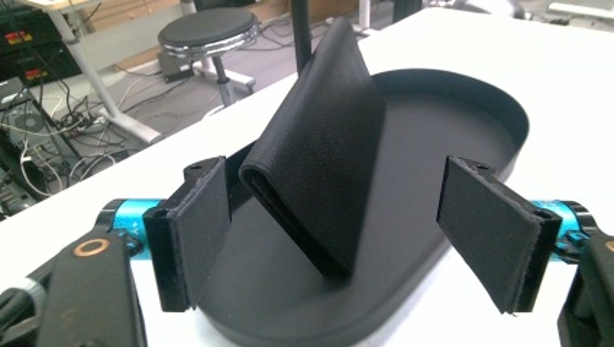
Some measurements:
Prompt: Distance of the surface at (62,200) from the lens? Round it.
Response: 28 centimeters

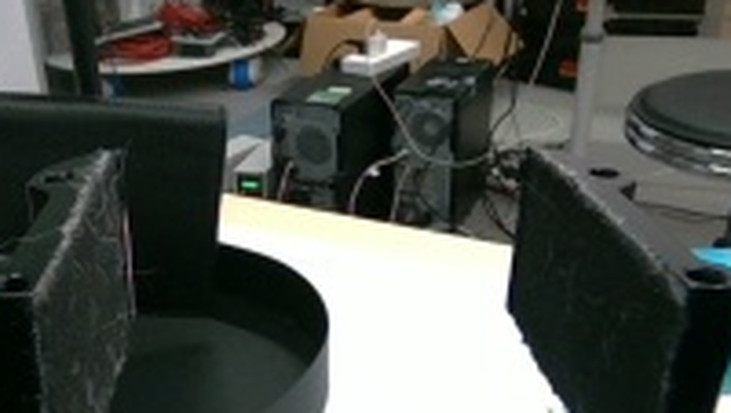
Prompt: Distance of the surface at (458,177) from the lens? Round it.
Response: 187 centimeters

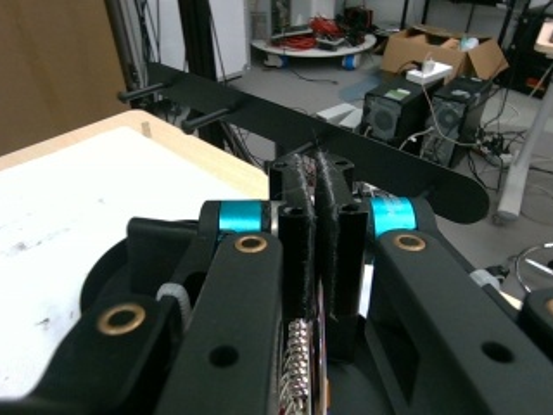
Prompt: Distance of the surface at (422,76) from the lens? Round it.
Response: 155 centimeters

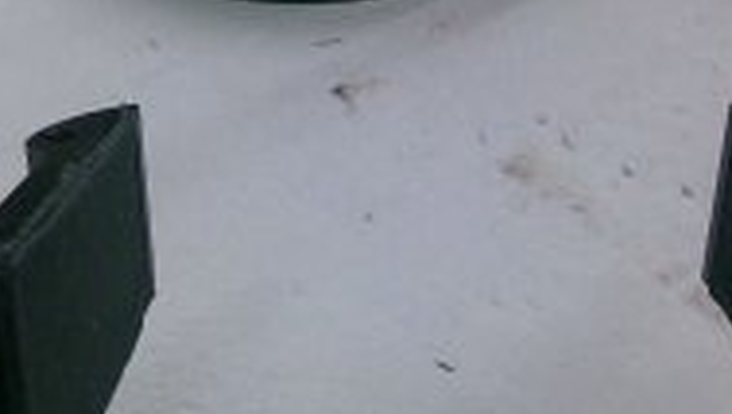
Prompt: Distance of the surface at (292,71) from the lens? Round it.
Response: 23 centimeters

